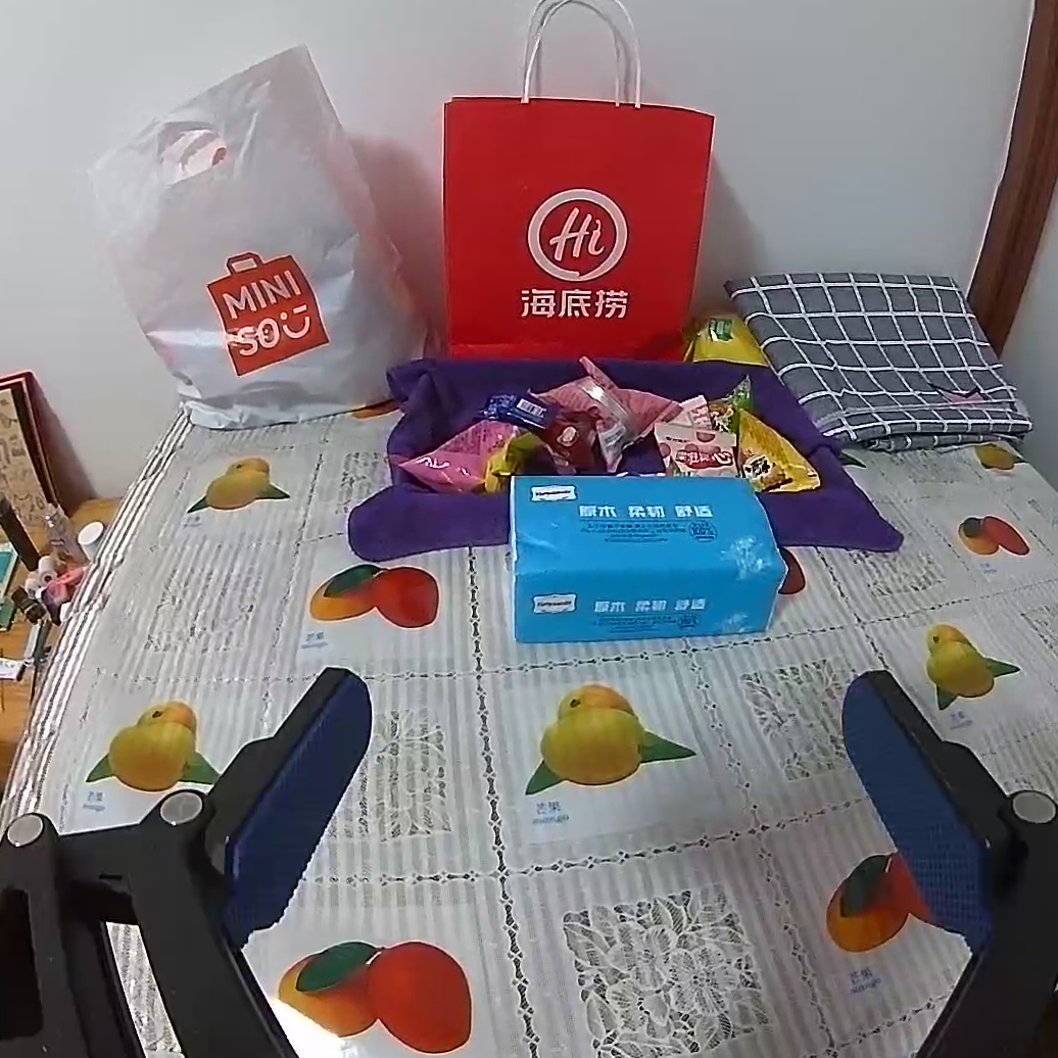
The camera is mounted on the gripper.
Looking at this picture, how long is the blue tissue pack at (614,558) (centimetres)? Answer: It's 15.3 cm long.
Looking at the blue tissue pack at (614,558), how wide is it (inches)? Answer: About 3.9 in, judging by the image.
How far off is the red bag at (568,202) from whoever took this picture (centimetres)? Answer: Estimated at 48.4 cm.
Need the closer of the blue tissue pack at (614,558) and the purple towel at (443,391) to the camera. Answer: The blue tissue pack.
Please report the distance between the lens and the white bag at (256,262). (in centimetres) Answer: 41.8 cm.
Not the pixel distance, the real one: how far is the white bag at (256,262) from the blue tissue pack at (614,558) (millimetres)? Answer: approx 365 mm
